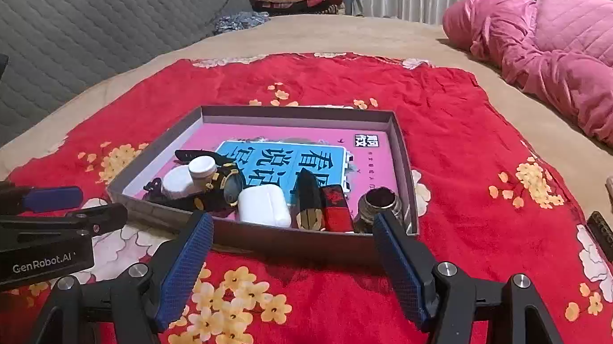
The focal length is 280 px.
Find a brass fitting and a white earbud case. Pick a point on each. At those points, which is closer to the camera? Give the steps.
Brass fitting: at (380, 200), depth: about 21.0 cm
White earbud case: at (263, 205), depth: about 23.4 cm
Comparison: 21.0 < 23.4
Answer: brass fitting
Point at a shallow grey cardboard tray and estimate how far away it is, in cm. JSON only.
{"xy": [405, 158], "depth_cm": 27.3}
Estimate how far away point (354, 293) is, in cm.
18.1
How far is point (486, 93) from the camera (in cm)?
52.4
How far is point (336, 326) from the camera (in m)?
0.158
